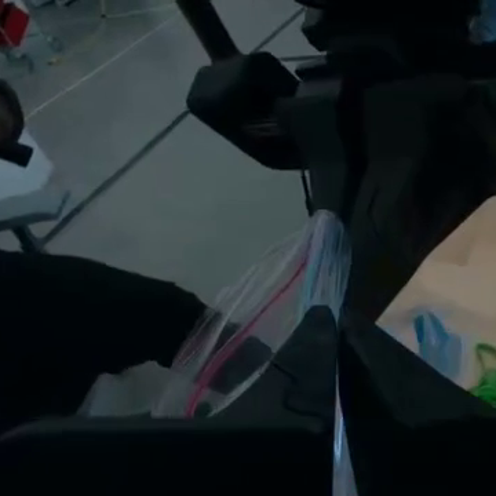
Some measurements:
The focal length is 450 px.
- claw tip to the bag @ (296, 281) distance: 1.7 cm
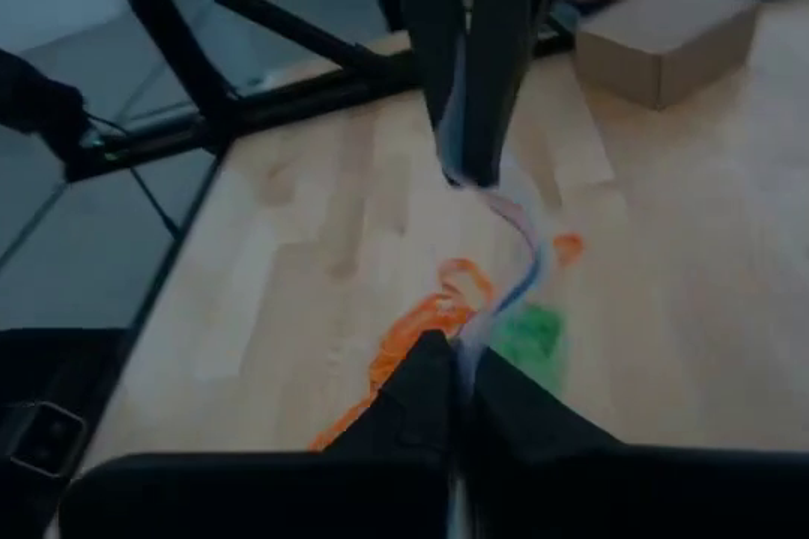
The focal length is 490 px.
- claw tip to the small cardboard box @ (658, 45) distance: 40.7 cm
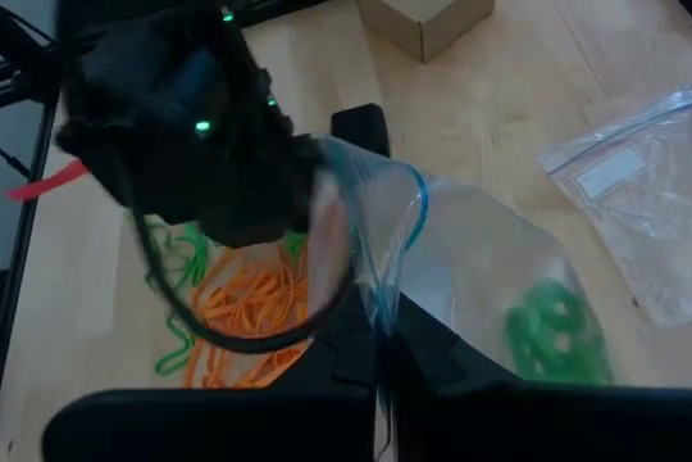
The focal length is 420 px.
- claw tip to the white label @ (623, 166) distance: 33.7 cm
